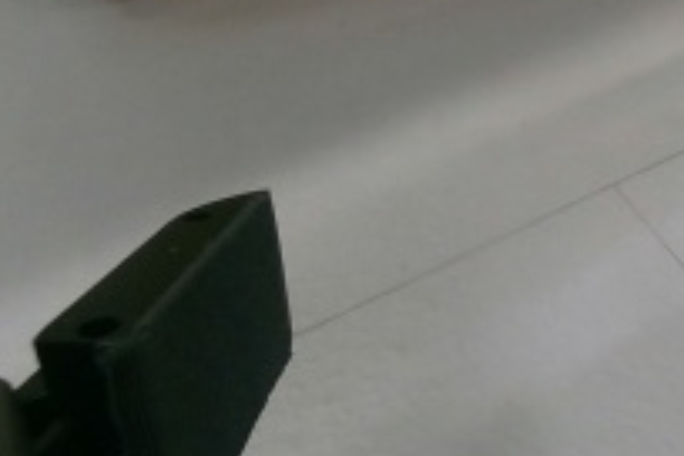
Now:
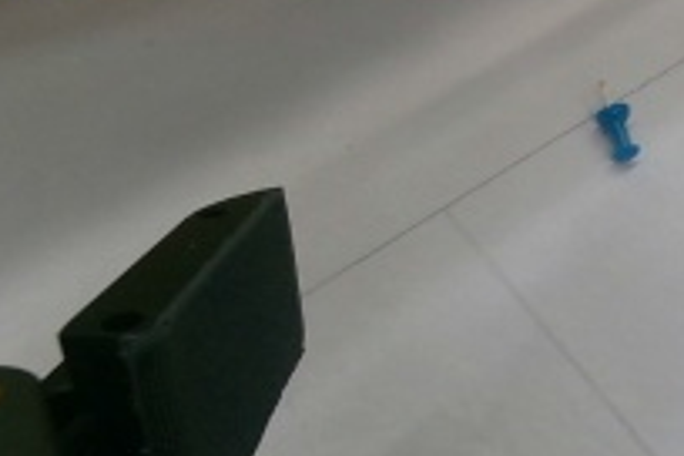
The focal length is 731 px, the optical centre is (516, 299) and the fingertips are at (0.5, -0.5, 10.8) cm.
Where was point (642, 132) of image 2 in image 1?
out of view
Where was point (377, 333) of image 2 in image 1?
[543, 291]
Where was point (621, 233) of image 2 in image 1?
out of view
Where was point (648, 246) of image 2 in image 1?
out of view
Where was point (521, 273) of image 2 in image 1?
out of view
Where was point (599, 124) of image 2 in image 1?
out of view
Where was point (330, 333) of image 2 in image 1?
[497, 288]
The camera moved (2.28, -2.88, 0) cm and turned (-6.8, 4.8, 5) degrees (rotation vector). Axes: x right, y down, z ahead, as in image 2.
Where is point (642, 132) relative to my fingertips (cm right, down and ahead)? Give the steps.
Match in image 1: out of view, so can't triangulate
Depth ≈ 18.9 cm
Right of the camera = (x - centre x) * depth / focal length = (642 - 516) * 18.9 / 731 = 3.3 cm
Down from the camera = (y - centre y) * depth / focal length = (132 - 299) * 18.9 / 731 = -4.3 cm
From the fingertips = (right, down, depth) - fingertips = (3.3, -4.3, 18.9) - (0.5, -0.5, 10.8) = (2.8, -3.8, 8.1) cm
Is that point where the fingertips would close? no
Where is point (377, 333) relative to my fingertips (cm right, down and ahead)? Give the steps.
Match in image 1: (543, 291)
Lens distortion: small
With the camera's turn undone = (543, 291) rotated by (6.8, -4.8, -5) degrees = (477, 204)
Shift in y = 204 - 333 = -129 px
Pixels from centre = 204 - 299 = -95 px
Depth = (focal length * move down - pixels from centre * move ahead) / shift = (731 * (-2.88) - (-95) * 0) / (-129) = (-2105.28 - 0) / (-129) = -2105.28 / (-129) = 16.3 cm
Right of the camera = (x - centre x) * depth / focal length = (377 - 516) * 16.3 / 731 = -3.1 cm
Down from the camera = (y - centre y) * depth / focal length = (333 - 299) * 16.3 / 731 = 0.8 cm
From the fingertips = (right, down, depth) - fingertips = (-3.1, 0.8, 16.3) - (0.5, -0.5, 10.8) = (-3.6, 1.3, 5.5) cm
Is that point where the fingertips would close? no
